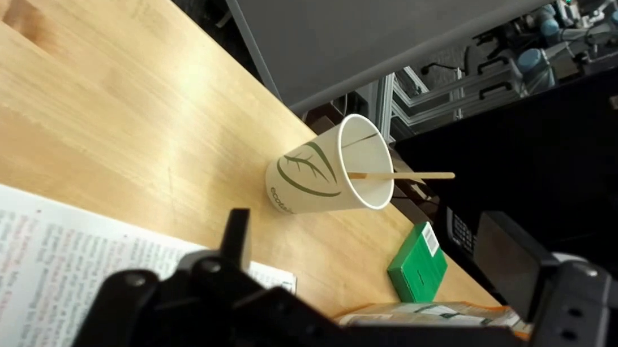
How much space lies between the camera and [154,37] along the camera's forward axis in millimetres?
370

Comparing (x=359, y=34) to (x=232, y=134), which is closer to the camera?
(x=232, y=134)

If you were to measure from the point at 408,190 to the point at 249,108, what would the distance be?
1.531m

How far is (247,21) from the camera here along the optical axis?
63.83 inches

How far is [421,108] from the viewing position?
302.1 centimetres

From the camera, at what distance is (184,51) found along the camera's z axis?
1.288 ft

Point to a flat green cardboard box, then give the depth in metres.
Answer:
[416, 270], 0.573 metres

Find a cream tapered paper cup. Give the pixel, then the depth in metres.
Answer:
[304,176], 0.381 metres

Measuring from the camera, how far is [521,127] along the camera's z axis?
923mm

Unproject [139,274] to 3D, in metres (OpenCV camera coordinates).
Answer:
(-0.043, 0.026, 0.103)

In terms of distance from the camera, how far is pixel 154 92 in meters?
0.355

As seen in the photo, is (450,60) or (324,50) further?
(450,60)

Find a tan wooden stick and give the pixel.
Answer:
(416,176)

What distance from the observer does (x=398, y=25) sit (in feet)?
4.201

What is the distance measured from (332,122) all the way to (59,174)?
72.71 inches

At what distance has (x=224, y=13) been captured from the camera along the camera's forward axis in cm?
189.3

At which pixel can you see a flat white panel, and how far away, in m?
(29, 280), 0.247 m

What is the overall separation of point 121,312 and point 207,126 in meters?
0.313

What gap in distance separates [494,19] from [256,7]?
846 millimetres

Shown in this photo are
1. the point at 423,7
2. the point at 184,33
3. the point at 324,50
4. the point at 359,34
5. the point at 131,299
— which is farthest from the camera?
the point at 324,50

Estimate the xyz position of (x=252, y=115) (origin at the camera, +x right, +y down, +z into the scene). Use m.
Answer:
(-0.061, -0.062, 0.440)
